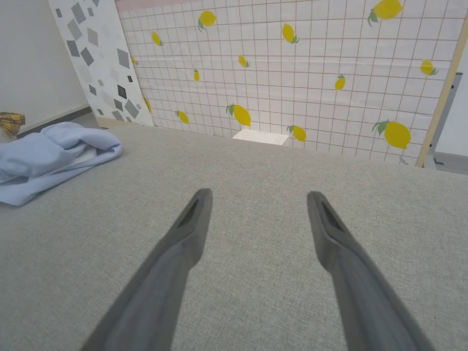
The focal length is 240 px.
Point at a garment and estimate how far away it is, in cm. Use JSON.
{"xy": [24, 159], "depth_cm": 34.3}
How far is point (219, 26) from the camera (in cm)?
86.8
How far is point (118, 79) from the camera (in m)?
1.27
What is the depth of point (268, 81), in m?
0.90
